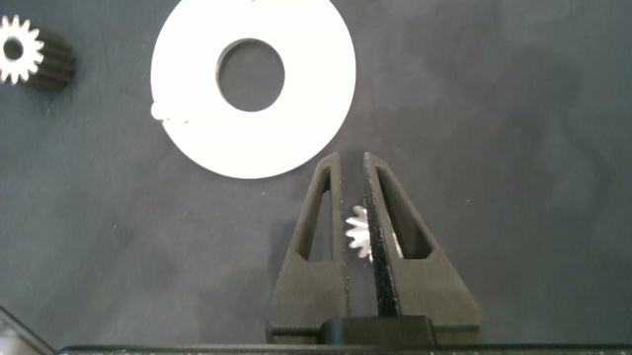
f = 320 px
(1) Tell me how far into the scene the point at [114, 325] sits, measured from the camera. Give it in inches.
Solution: 9.5
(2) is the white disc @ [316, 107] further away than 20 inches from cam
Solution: no
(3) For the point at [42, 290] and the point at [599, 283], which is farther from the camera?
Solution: point at [42, 290]
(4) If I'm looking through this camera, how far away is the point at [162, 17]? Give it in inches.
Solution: 8.8
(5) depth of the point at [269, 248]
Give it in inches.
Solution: 9.0
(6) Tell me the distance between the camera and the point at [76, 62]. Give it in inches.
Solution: 9.1
